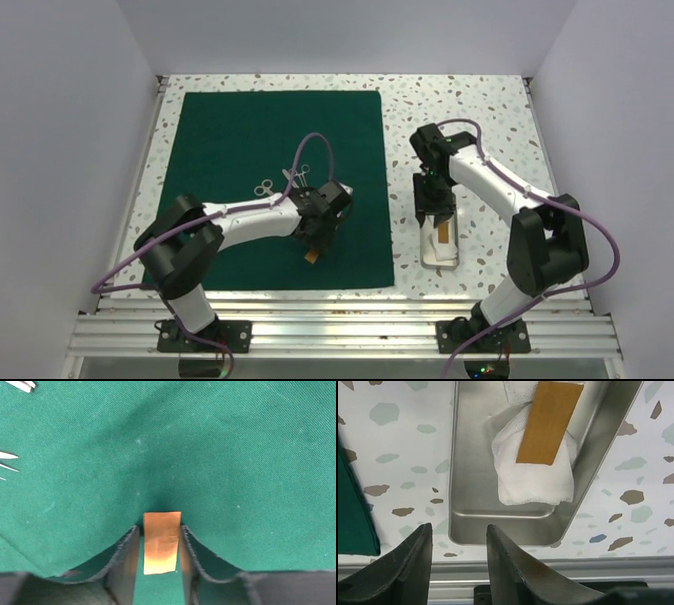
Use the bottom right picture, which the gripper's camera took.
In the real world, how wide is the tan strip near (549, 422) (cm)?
2.4 centimeters
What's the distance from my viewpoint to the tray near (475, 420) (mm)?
187 millimeters
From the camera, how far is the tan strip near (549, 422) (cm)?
17.9 centimeters
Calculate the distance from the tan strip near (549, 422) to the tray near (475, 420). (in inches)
1.7 inches
